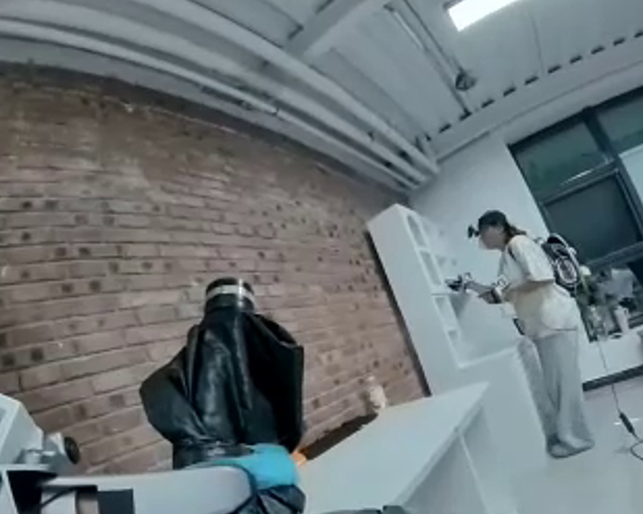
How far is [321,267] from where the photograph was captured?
1704 mm

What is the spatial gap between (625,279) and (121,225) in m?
3.572

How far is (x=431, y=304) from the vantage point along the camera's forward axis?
182.2 cm

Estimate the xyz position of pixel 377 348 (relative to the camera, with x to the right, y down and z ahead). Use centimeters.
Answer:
(31.1, 50.9, 169.7)

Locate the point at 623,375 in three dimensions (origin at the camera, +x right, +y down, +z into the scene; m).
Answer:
(2.539, 0.837, 1.776)

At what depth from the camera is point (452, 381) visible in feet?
5.500

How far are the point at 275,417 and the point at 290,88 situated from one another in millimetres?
1966

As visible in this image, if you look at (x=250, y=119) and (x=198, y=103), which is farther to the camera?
(x=250, y=119)

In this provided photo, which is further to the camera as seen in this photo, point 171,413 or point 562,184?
point 562,184

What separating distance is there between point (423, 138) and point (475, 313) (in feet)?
5.900

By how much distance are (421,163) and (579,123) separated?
1719 mm

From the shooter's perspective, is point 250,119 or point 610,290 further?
point 610,290

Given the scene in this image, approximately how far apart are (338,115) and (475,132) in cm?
150.8

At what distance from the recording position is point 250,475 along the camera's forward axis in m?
0.133

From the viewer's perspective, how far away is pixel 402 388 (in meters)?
1.679

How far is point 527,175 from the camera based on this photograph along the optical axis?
2820 millimetres

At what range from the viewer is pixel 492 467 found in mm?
954

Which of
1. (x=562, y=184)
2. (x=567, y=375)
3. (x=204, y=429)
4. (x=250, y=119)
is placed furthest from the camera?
(x=562, y=184)

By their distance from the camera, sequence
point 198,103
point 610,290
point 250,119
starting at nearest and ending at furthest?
point 198,103, point 250,119, point 610,290

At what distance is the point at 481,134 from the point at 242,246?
8.540 ft

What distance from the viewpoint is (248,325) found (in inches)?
7.60

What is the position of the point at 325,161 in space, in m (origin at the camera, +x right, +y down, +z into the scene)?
(0.020, -0.689, 2.340)

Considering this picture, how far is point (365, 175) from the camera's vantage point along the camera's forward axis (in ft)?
8.972
